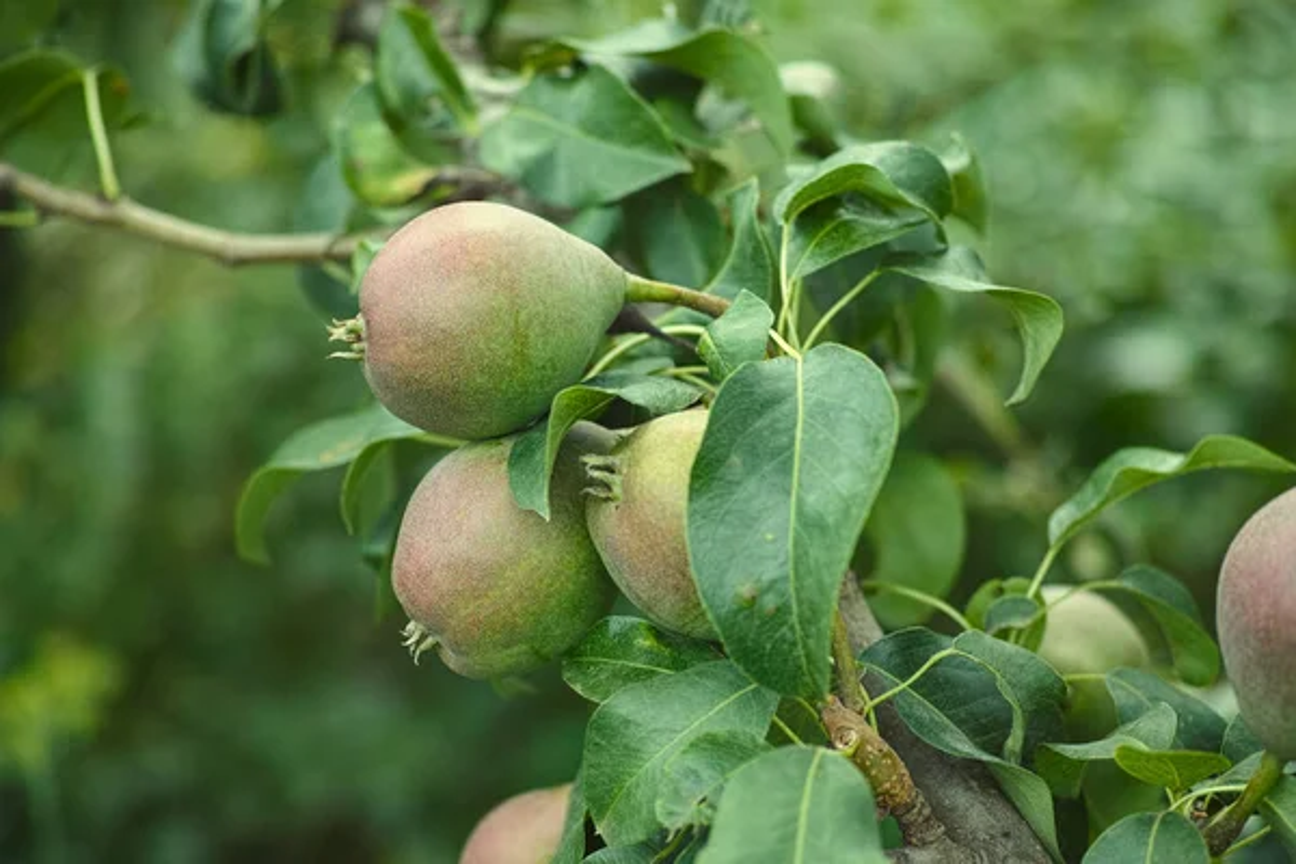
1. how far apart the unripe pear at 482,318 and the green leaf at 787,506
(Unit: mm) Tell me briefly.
They're about 92 mm apart.
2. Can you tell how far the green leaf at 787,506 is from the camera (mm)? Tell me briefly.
Somewhere near 460 mm.
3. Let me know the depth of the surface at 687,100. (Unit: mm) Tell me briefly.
Roughly 697 mm from the viewpoint.
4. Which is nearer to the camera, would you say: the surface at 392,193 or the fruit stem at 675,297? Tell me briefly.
The closer one is the fruit stem at 675,297.
